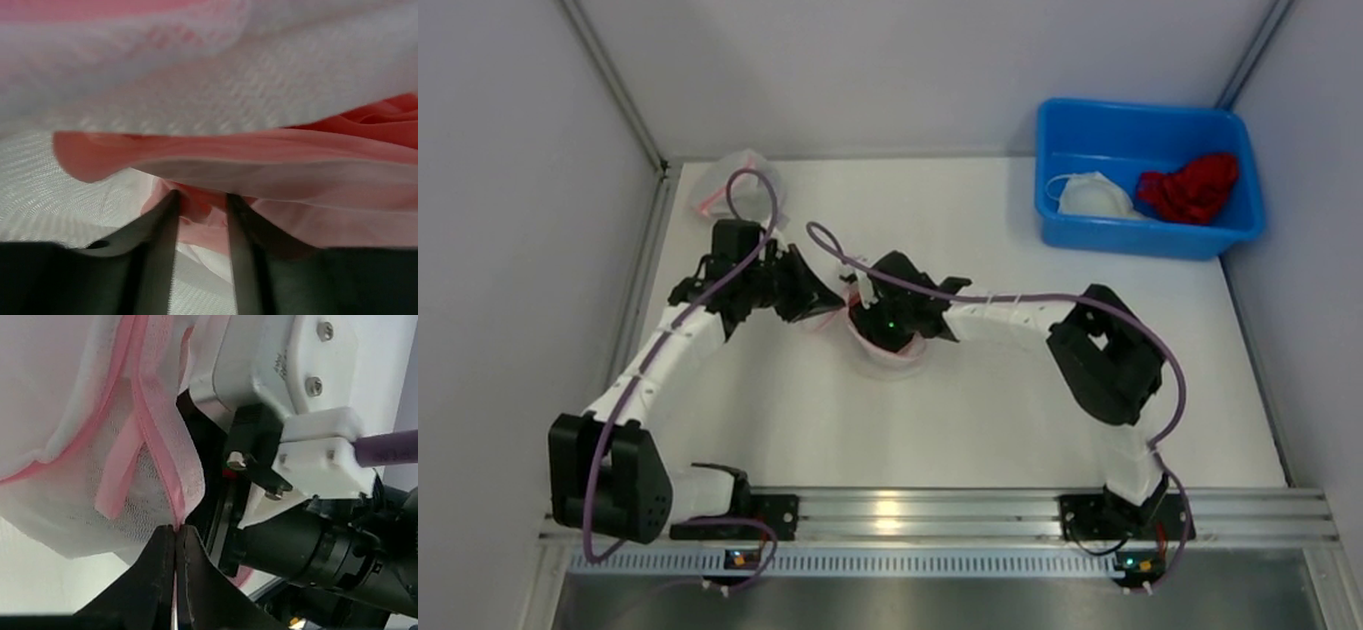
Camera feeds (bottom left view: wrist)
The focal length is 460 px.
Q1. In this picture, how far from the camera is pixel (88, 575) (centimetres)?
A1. 33.7cm

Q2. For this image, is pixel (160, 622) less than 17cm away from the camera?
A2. Yes

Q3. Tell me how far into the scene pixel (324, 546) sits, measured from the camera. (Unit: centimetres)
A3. 20.1cm

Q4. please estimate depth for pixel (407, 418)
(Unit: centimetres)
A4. 80.2cm

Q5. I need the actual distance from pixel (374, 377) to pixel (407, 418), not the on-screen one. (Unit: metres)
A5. 0.184m

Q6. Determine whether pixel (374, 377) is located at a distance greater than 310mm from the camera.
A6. Yes

